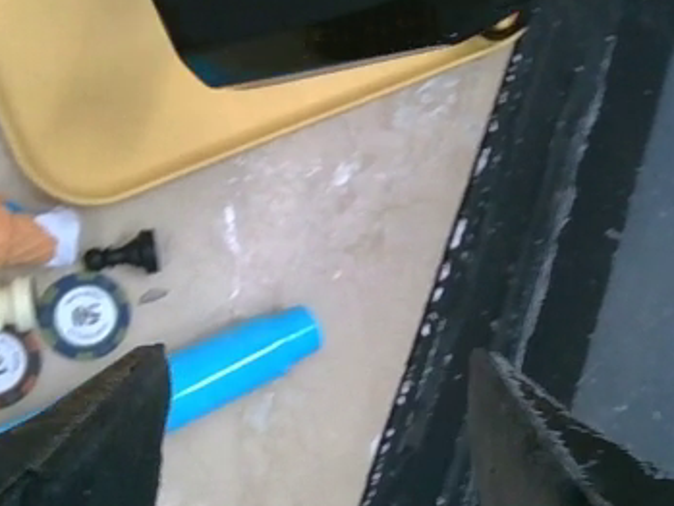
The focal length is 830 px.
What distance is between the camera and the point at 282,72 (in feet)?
0.847

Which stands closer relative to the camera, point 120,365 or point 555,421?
point 555,421

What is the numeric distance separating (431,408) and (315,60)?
0.833 ft

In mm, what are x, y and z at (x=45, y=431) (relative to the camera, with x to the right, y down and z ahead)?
(-36, 22, 104)

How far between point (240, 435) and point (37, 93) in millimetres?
185

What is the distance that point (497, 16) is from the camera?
23.9 centimetres

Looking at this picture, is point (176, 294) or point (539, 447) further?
point (176, 294)

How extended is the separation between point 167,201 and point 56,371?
9.2 cm

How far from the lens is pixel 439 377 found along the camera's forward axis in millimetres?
455

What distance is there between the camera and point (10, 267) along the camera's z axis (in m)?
0.357

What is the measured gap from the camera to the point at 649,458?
512mm

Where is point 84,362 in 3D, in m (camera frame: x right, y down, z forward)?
(-0.112, 0.048, 0.374)

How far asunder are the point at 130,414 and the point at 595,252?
1.396 ft

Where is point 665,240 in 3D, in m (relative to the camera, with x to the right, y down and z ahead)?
(0.213, -0.008, 0.530)

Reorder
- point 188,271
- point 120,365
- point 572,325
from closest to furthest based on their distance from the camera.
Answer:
point 120,365 < point 188,271 < point 572,325

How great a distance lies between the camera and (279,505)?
1.356 feet

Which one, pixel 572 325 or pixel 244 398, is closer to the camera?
pixel 244 398

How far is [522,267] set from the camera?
48.1 centimetres

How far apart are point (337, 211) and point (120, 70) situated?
0.129 m

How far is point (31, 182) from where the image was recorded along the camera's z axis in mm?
371

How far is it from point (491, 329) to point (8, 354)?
254mm

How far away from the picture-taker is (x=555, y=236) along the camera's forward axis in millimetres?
490

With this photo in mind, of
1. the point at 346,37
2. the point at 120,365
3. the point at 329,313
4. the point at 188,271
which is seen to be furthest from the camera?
the point at 329,313
